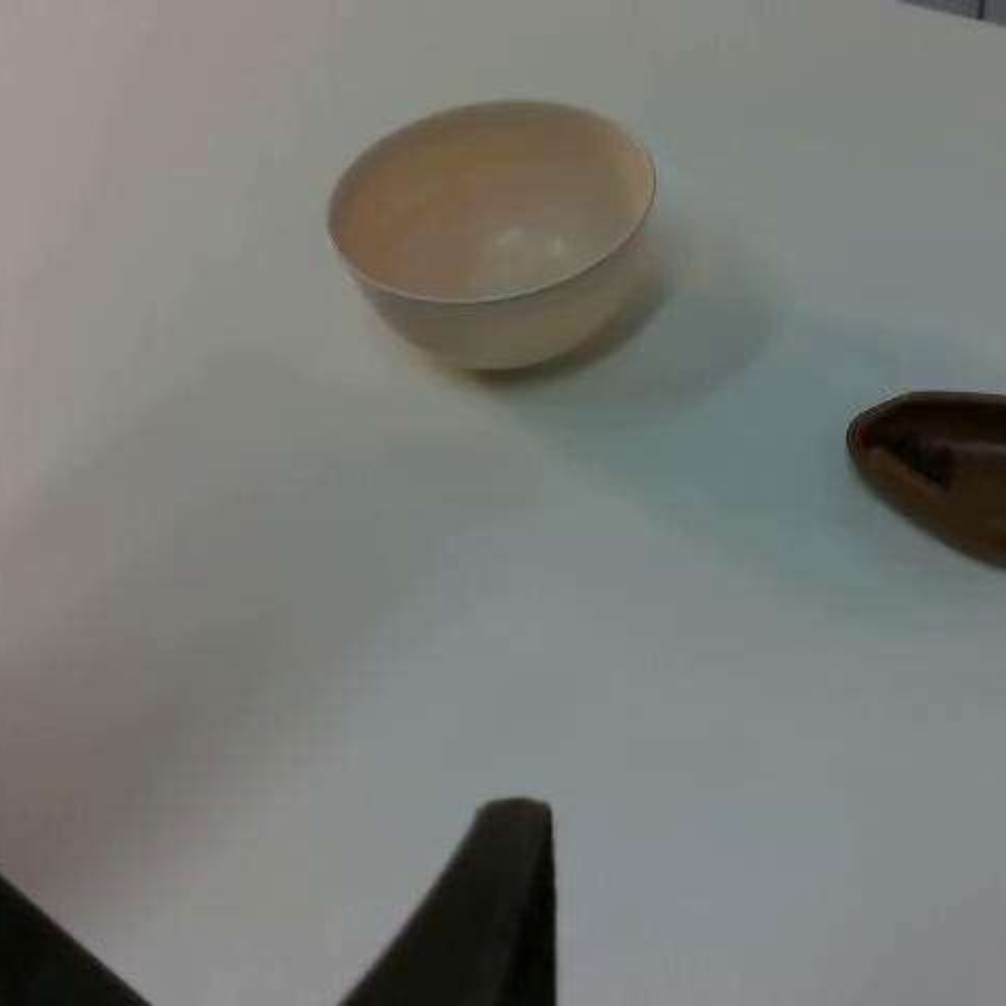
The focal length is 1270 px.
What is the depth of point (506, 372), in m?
0.585
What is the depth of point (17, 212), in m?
0.702
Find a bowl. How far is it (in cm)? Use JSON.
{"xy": [495, 229], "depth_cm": 63.0}
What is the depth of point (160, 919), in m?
0.424
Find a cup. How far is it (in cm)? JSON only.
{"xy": [977, 472], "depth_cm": 50.9}
